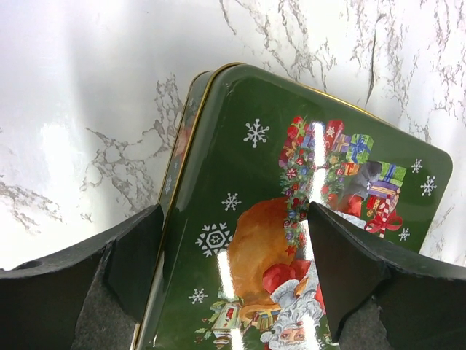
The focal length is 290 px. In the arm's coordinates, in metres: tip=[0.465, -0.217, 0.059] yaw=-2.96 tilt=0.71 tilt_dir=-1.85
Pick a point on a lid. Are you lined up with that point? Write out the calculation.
Lid: pixel (291, 182)
Where the gripper would land, going straight down: (233, 211)
Gap right in the picture ≈ 0.026 m
Gap up in the picture ≈ 0.017 m
Picture right, in the arm's axes = (cos(yaw), sin(yaw)) = (cos(-2.96), sin(-2.96)) = (-0.984, -0.181)
Picture up, in the arm's axes = (-sin(yaw), cos(yaw)) = (0.181, -0.984)
Move = gap right * picture right + gap up * picture up = 0.026 * (-0.984, -0.181) + 0.017 * (0.181, -0.984) = (-0.023, -0.021) m
New position = tip + move = (0.465, -0.217) + (-0.023, -0.021) = (0.442, -0.238) m
Distance to move = sqrt((-0.023)^2 + (-0.021)^2) = 0.031 m
Lined up (within 0.02 m)? 0.031 >= 0.02, so no
